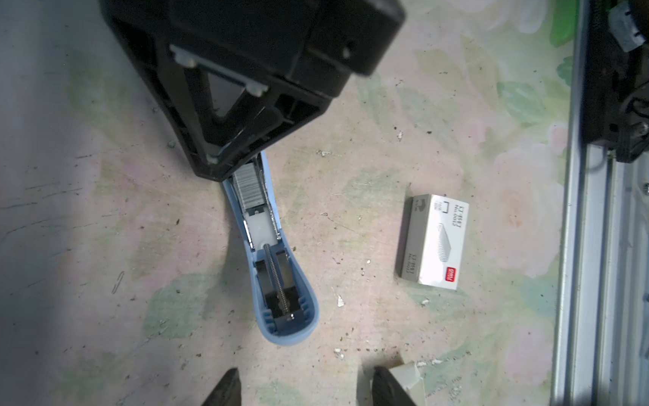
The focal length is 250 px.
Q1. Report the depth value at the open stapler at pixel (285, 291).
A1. roughly 0.127 metres

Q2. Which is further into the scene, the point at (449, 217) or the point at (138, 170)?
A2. the point at (449, 217)

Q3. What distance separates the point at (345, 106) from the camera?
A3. roughly 0.177 metres

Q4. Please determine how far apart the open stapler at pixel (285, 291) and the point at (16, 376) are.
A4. roughly 0.147 metres

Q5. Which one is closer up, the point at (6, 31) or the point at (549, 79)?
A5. the point at (6, 31)

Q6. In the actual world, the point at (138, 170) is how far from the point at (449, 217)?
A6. roughly 0.191 metres

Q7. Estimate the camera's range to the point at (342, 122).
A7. roughly 0.176 metres

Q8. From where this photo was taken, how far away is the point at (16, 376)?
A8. roughly 0.111 metres

